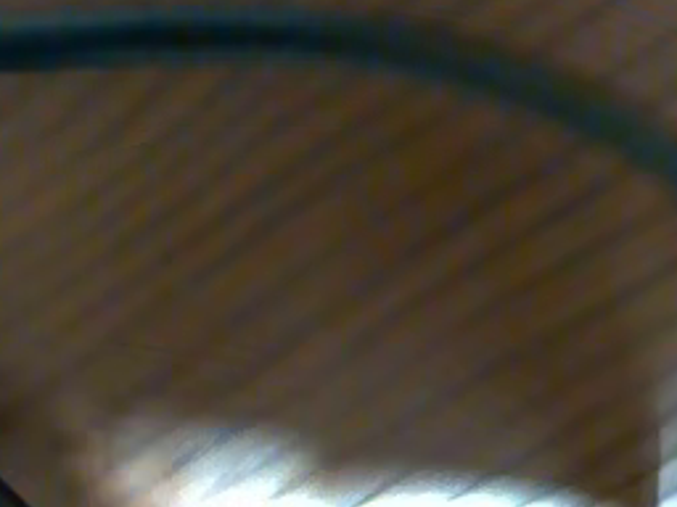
Estimate the distance that separates the point at x=112, y=233 and the point at x=154, y=75. Use m. A rough figure will do.

Approx. 0.02 meters.

Given 0.2 meters, is the point at x=122, y=286 nearer the camera than that?

Yes.

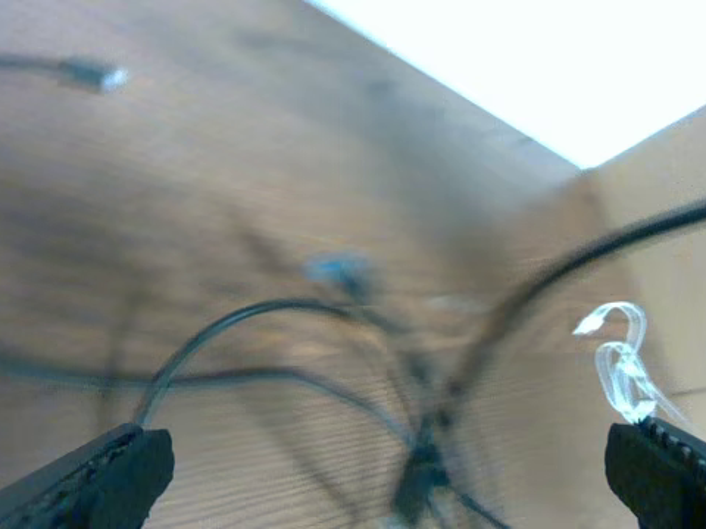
Estimate the distance that separates the point at x=94, y=284 and the point at x=506, y=203. Use m. A rough figure will do.

Approx. 0.45 meters.

Given 0.2 meters, is the point at x=443, y=274 nearer the camera than that?

No.

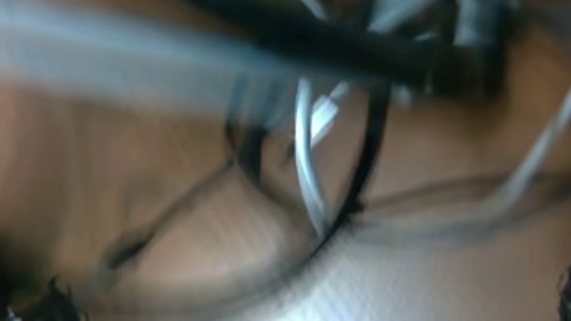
Estimate the distance that separates the point at x=382, y=153 and the point at x=434, y=243. Use m. A rough figure will do.

Approx. 0.06 meters.

Given 0.1 meters, is the point at x=382, y=153 nearer the camera than that?

No.

